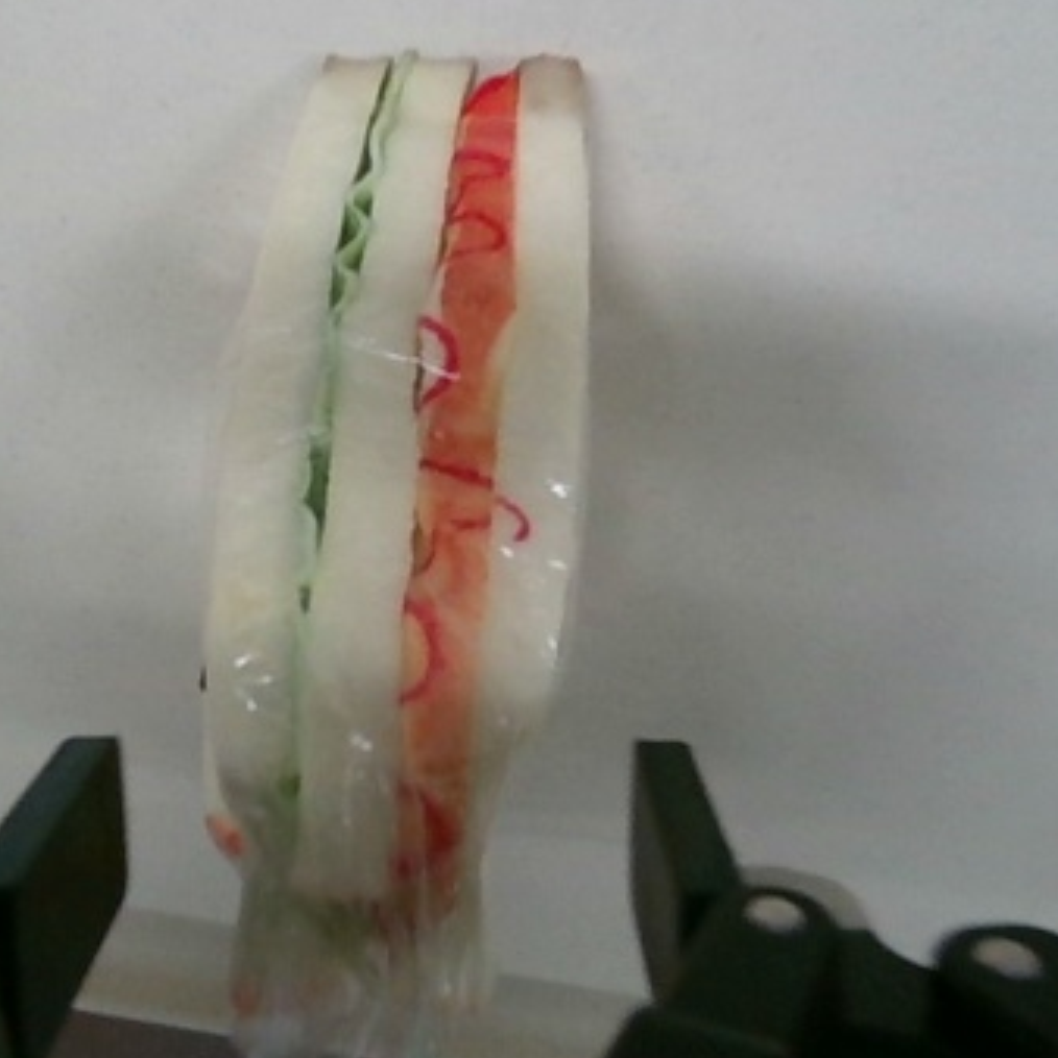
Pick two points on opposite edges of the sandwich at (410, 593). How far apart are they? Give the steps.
True span: about 4.8 cm
Edges: (210, 576), (569, 607)
Span in the image = sqrt((569 - 210)^2 + (607 - 576)^2) = 360 px
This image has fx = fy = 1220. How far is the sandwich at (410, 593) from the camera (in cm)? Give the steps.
Distance = focal length * true span / span in the image = 1220 * 4.8 / 360 = 16.3 cm
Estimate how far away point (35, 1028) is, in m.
0.123
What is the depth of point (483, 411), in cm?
16.4
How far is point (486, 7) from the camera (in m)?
0.215
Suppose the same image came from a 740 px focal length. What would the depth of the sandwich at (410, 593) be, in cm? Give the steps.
Distance = focal length * true span / span in the image = 740 * 4.8 / 360 = 9.9 cm
